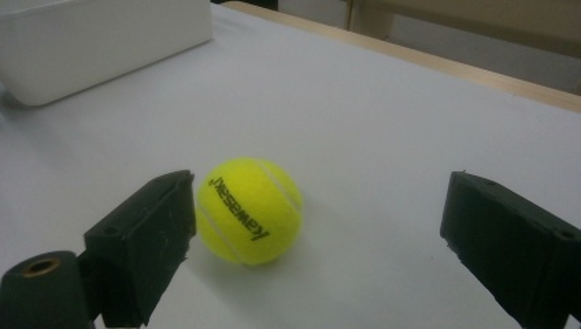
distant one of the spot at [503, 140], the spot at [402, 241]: The spot at [503, 140]
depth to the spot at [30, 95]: 316 mm
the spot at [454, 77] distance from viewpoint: 389 mm
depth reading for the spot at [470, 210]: 83 mm
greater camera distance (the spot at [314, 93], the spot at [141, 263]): The spot at [314, 93]
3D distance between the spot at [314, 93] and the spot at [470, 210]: 292 mm
